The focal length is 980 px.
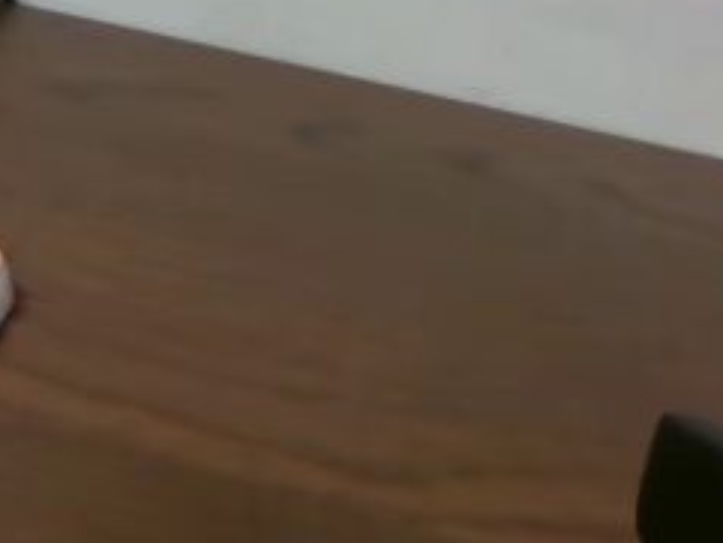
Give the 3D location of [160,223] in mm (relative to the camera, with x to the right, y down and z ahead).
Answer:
(-91, -21, 435)

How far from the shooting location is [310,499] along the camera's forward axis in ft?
1.10

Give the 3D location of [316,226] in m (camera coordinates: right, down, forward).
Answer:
(-0.023, -0.021, 0.469)

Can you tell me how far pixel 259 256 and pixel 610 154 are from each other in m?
0.27

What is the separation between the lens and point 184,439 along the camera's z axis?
33.7 cm

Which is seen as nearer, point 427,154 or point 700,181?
point 427,154

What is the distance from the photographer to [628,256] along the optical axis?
0.53 metres

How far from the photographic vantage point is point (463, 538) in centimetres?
34.2

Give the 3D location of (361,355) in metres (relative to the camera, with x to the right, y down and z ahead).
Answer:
(-0.002, 0.033, 0.402)

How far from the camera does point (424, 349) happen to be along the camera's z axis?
1.371 ft

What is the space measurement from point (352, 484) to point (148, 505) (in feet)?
0.24

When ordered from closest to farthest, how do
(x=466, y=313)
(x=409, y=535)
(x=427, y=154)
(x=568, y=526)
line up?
(x=409, y=535) → (x=568, y=526) → (x=466, y=313) → (x=427, y=154)

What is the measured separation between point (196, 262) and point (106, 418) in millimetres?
105

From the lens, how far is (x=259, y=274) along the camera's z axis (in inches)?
16.82

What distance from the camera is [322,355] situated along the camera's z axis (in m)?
0.40

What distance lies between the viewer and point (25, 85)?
0.51m

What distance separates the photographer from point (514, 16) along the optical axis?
605mm

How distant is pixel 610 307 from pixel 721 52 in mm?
220

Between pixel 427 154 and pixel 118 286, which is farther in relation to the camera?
pixel 427 154

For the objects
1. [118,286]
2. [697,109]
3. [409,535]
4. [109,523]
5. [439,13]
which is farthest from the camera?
[697,109]

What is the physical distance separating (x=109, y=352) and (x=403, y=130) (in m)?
0.27

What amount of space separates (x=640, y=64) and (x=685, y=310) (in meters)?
0.19

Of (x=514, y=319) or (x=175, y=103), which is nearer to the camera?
(x=514, y=319)
